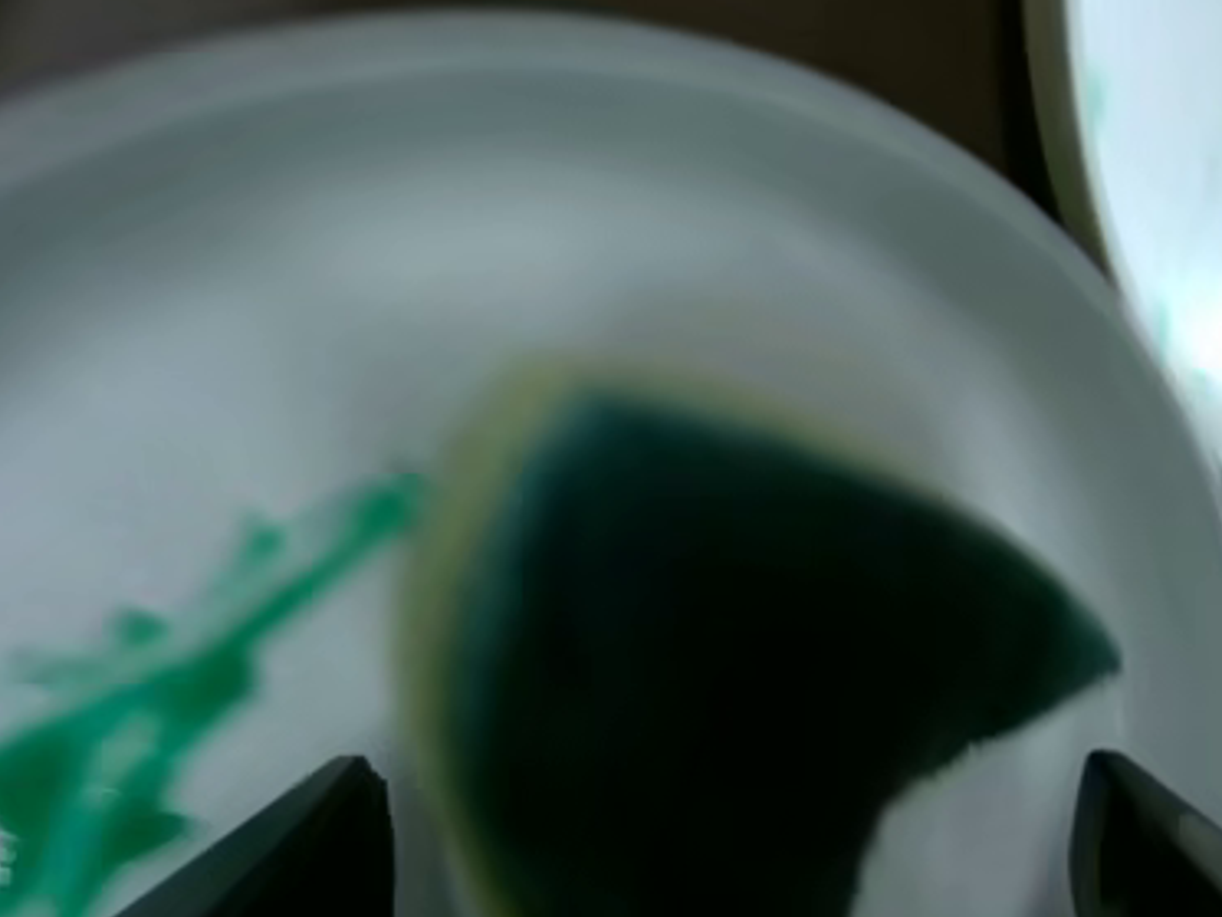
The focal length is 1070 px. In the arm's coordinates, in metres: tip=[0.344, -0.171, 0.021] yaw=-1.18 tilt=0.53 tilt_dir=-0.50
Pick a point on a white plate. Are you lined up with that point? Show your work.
White plate: pixel (146, 313)
Where the gripper would land: (610, 690)
Error right in the image ~ -0.045 m
Error up in the image ~ 0.043 m
Image right, in the arm's axes = (cos(yaw), sin(yaw)) = (cos(-1.18), sin(-1.18)) = (0.381, -0.925)
Image up, in the arm's axes = (-sin(yaw), cos(yaw)) = (0.925, 0.381)
Move = error right * image right + error up * image up = -0.045 * (0.381, -0.925) + 0.043 * (0.925, 0.381) = (0.023, 0.058) m
New position = tip + move = (0.344, -0.171) + (0.023, 0.058) = (0.367, -0.113) m
Length of the move = sqrt(0.023**2 + 0.058**2) = 0.062 m
Lined up (within 0.02 m)? 0.062 >= 0.02, so no
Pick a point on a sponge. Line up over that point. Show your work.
Sponge: pixel (727, 632)
Where the gripper would land: (610, 690)
Error right in the image ~ 0.015 m
Error up in the image ~ 0.006 m
Image right, in the arm's axes = (cos(yaw), sin(yaw)) = (cos(-1.18), sin(-1.18)) = (0.381, -0.925)
Image up, in the arm's axes = (-sin(yaw), cos(yaw)) = (0.925, 0.381)
Move = error right * image right + error up * image up = 0.015 * (0.381, -0.925) + 0.006 * (0.925, 0.381) = (0.011, -0.012) m
New position = tip + move = (0.344, -0.171) + (0.011, -0.012) = (0.355, -0.183) m
Length of the move = sqrt(0.011**2 + (-0.012)**2) = 0.016 m
Lined up before the move (within 0.02 m)? 0.016 < 0.02, so yes
